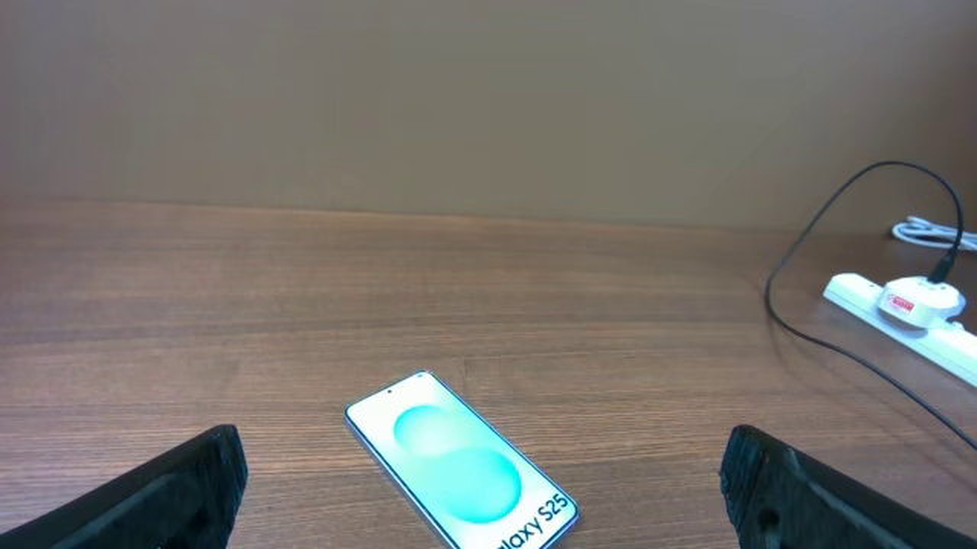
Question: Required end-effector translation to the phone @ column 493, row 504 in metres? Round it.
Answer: Shift 0.00 metres to the right, 0.16 metres down and 0.12 metres forward.

